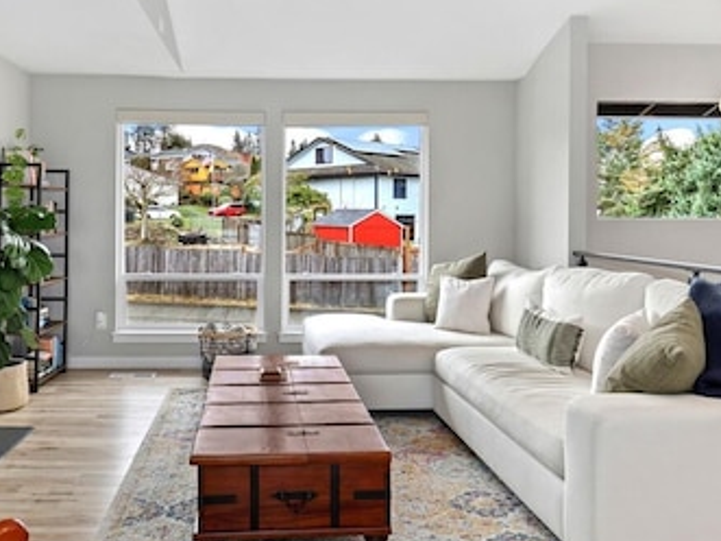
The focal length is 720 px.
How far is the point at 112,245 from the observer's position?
5.41m

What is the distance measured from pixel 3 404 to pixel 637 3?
4.67 metres

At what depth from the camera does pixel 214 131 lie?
555 cm

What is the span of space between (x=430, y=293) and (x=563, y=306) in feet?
3.86

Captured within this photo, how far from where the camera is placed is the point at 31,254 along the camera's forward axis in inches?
164

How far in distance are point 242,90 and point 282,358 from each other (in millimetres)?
2463

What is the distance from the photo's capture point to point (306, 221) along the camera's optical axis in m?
5.71

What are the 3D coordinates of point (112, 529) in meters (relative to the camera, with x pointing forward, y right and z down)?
(2.80, -0.97, 1.00)

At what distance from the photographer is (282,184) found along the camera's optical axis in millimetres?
5592

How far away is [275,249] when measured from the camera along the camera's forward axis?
5647 millimetres

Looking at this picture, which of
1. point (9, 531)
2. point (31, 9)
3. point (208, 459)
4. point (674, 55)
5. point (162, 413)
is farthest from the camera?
point (674, 55)

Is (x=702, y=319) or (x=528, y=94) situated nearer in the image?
(x=702, y=319)

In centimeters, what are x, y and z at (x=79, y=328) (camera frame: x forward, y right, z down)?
(544, -220, 45)

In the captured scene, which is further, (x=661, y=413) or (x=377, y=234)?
(x=377, y=234)

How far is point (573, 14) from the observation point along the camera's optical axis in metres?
4.69

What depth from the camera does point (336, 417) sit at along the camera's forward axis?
295 cm

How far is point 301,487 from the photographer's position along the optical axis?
2518mm

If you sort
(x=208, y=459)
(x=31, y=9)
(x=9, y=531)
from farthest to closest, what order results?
(x=31, y=9) → (x=208, y=459) → (x=9, y=531)

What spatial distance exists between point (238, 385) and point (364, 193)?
8.67 feet

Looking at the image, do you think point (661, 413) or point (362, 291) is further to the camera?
point (362, 291)

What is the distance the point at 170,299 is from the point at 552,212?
2.94 metres

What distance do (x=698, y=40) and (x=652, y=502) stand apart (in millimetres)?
3931

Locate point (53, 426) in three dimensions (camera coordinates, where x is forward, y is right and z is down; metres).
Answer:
(4.01, -1.75, 0.88)
